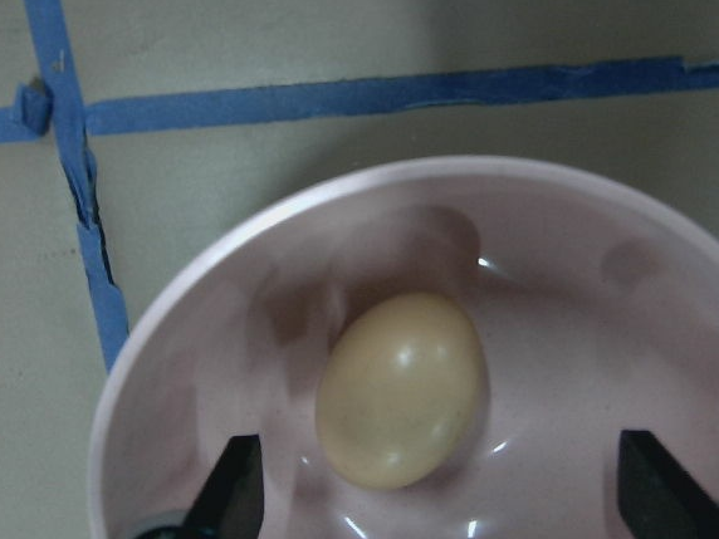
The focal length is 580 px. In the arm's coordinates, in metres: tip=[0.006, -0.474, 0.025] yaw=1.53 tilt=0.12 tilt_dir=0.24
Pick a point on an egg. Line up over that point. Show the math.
Egg: pixel (404, 387)
Spot straight below the gripper: (435, 448)
Offset right in the image ≈ -0.008 m
Offset up in the image ≈ 0.023 m
Image right, in the arm's axes = (cos(yaw), sin(yaw)) = (cos(1.53), sin(1.53)) = (0.041, 0.999)
Image up, in the arm's axes = (-sin(yaw), cos(yaw)) = (-0.999, 0.041)
Move = offset right × image right + offset up × image up = -0.008 × (0.041, 0.999) + 0.023 × (-0.999, 0.041) = (-0.023, -0.007) m
New position = tip + move = (0.006, -0.474) + (-0.023, -0.007) = (-0.017, -0.481) m
Distance to move = √((-0.023)² + (-0.007)²) = 0.024 m
Already lined up (within 0.02 m)? 0.024 ≥ 0.02, so no
